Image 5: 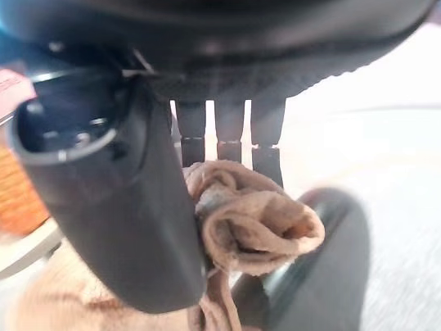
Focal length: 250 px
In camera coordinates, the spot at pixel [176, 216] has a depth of 0.070 metres.
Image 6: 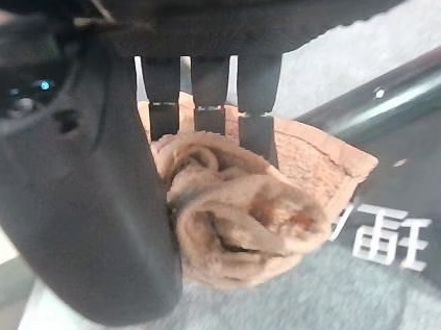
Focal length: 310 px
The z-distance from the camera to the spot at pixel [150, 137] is 0.121 metres.
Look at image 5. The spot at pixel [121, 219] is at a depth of 0.060 metres.
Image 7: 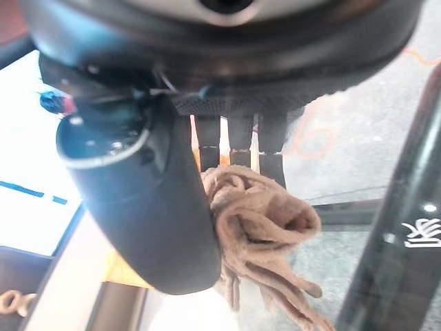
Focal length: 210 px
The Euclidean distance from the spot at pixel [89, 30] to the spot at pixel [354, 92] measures 0.889 metres.
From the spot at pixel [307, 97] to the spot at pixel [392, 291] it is 0.197 metres.
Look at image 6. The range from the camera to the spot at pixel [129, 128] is 0.066 metres.
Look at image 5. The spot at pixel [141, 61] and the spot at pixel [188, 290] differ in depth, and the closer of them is the spot at pixel [141, 61].
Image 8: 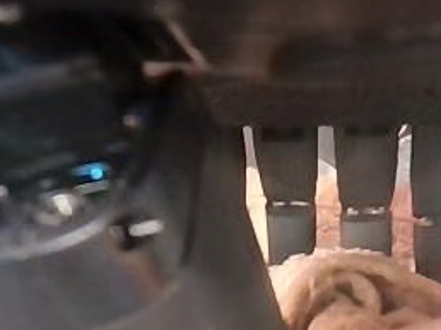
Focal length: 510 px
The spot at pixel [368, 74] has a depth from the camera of 0.063 metres.
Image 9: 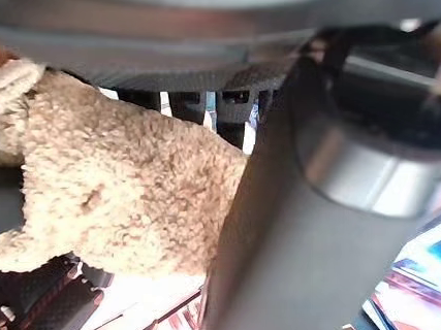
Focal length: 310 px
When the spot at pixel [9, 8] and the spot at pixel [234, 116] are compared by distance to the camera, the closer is the spot at pixel [9, 8].
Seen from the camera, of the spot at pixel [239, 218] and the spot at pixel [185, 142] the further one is the spot at pixel [185, 142].
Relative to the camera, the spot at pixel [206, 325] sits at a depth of 0.098 metres.
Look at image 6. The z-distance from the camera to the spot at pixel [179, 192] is 0.091 metres.
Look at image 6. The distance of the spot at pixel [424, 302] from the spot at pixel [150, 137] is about 0.449 metres.
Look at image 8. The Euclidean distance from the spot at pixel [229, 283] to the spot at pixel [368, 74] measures 0.031 metres.
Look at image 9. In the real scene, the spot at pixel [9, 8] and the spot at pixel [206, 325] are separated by 0.095 metres, point to point.
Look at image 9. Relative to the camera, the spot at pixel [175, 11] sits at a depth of 0.051 metres.
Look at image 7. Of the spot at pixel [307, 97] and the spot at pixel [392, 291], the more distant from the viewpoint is the spot at pixel [392, 291].
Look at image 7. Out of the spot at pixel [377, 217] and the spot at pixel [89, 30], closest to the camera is the spot at pixel [89, 30].
